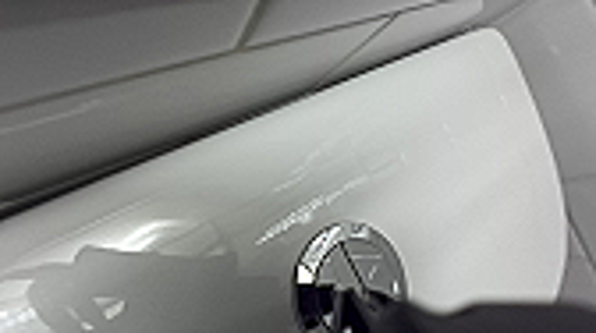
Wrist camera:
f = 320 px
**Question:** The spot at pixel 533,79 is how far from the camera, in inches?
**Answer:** 11.0 in

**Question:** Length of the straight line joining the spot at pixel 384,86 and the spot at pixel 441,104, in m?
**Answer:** 0.049 m

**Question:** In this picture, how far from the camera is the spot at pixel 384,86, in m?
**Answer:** 0.198 m

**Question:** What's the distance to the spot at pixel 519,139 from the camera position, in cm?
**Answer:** 24.7 cm

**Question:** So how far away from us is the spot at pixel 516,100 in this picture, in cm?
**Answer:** 25.6 cm

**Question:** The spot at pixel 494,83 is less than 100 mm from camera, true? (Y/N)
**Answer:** N

